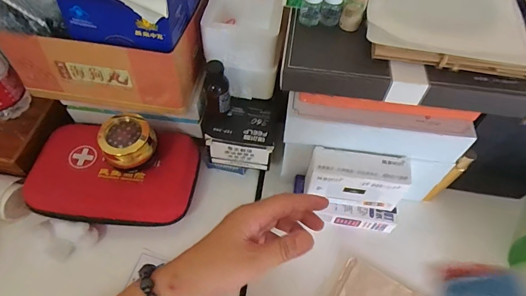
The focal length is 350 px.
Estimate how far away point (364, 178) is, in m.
0.398
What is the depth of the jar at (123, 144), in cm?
42.2
